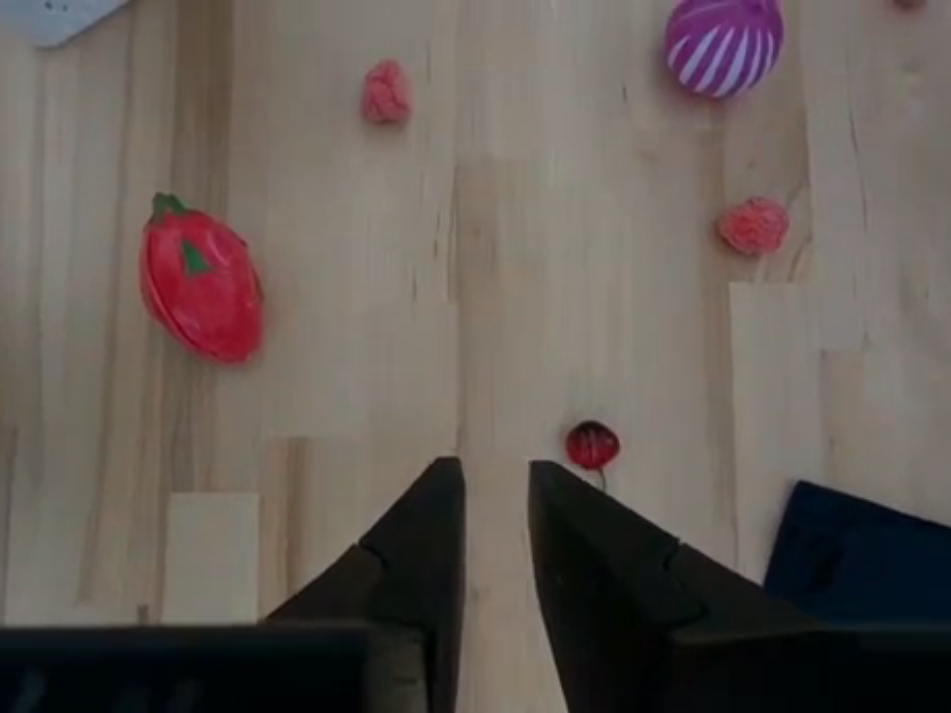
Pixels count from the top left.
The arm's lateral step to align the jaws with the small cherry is 6 centimetres to the right.
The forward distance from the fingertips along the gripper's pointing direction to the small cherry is 18 centimetres.
